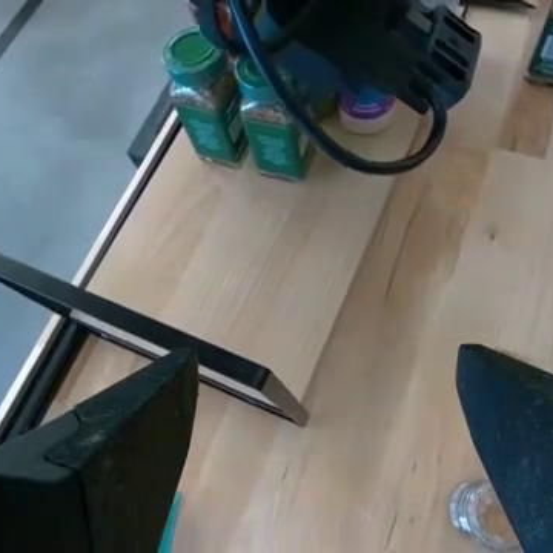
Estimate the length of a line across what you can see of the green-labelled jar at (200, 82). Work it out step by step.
Actual size ≈ 10.7 cm
Endpoints: (183, 31), (228, 164)
Size in the image = √((228 − 183)² + (164 − 31)²) = 140 px
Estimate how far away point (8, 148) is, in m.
1.68
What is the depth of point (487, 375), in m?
0.09
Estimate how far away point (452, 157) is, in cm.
45.1
